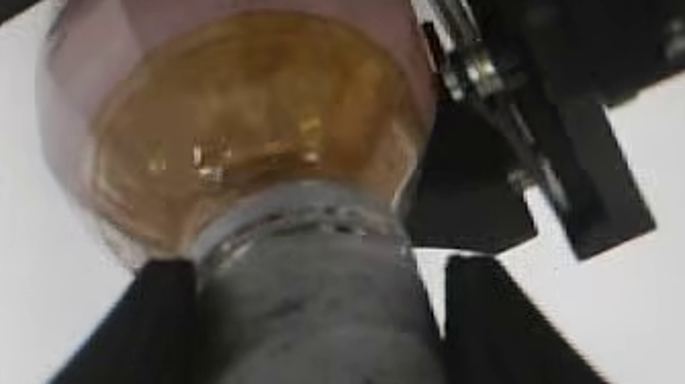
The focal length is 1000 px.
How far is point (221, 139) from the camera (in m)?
0.131
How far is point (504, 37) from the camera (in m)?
0.150
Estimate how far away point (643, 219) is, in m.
0.210
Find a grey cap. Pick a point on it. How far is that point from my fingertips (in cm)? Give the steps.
Where the fingertips would meet: pixel (324, 342), depth ≈ 12.1 cm
Grey cap: pixel (322, 368), depth ≈ 10.7 cm
Ahead = object depth - fingertip depth = 10.7 - 12.1 = -1.4 cm
Right of the fingertips ≈ 0.0 cm
Down from the fingertips ≈ 0.0 cm
Distance = √(ahead² + right² + down²) = √((-1.4)² + 0.0² + 0.0²) = 1.4 cm
